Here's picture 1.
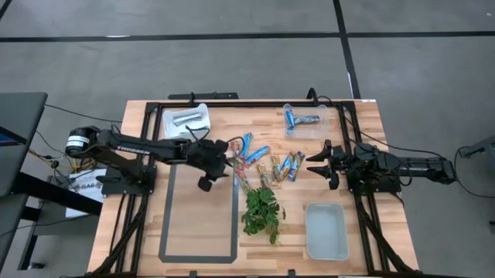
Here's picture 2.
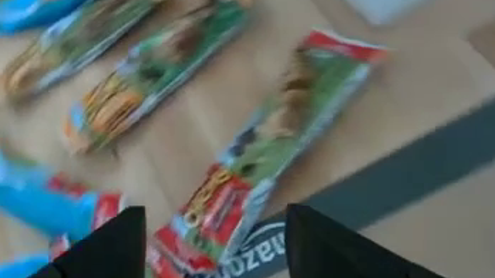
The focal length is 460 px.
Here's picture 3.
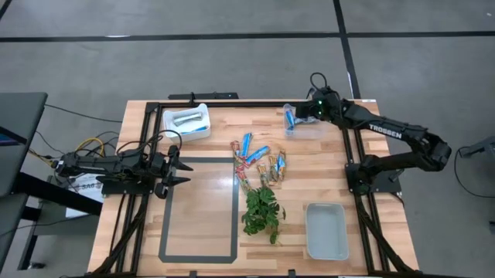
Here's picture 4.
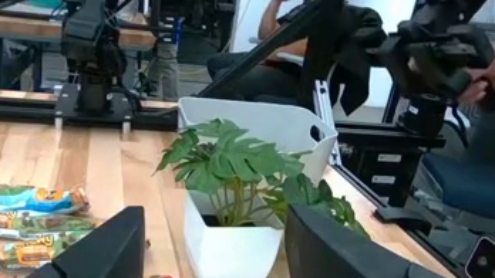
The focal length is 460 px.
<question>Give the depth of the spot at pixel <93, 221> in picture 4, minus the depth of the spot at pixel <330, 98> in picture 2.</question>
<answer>0.215 meters</answer>
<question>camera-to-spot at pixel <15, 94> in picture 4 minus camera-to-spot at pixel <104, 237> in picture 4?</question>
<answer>approx. 0.725 meters</answer>
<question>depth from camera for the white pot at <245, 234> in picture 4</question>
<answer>approx. 0.366 meters</answer>
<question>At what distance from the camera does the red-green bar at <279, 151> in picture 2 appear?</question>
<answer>approx. 0.212 meters</answer>
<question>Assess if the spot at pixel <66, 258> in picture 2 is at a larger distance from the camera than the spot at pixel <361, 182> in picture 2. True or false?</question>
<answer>false</answer>
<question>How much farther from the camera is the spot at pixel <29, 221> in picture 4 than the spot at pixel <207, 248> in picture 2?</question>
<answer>0.203 meters</answer>
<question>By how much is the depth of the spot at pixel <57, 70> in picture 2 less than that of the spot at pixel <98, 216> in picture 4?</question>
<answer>0.186 meters</answer>
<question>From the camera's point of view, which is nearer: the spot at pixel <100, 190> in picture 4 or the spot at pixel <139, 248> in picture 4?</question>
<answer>the spot at pixel <139, 248> in picture 4</answer>
